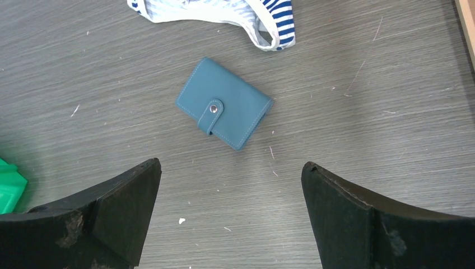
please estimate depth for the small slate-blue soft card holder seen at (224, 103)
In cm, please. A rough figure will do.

29 cm

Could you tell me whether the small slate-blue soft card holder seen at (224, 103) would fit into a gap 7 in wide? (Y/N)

Y

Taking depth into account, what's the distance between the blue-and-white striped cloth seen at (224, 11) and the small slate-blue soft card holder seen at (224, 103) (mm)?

124 mm

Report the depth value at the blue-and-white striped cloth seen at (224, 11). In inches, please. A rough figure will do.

12 in

